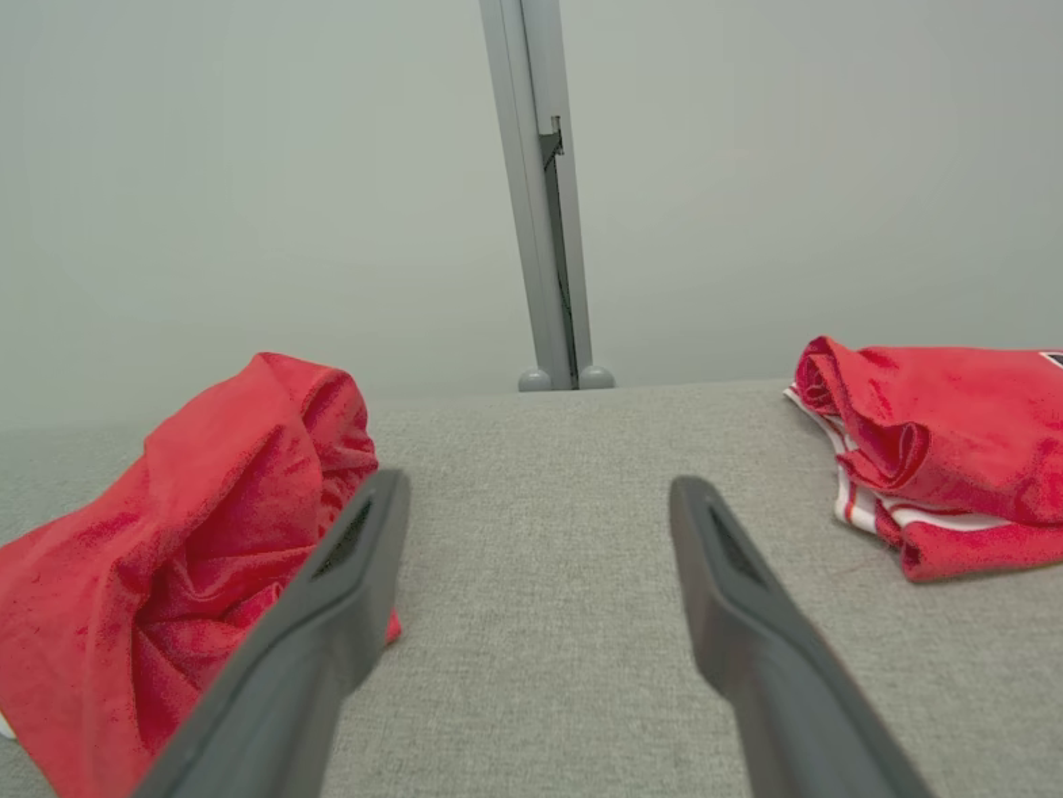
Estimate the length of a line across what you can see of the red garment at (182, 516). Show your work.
Physical size ≈ 17.0 cm
Endpoints: (16, 736), (299, 361)
Size in the image = √((299 − 16)² + (736 − 361)²) = 470 px
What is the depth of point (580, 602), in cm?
27.2
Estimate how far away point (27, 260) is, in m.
0.77
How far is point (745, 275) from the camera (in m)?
0.66
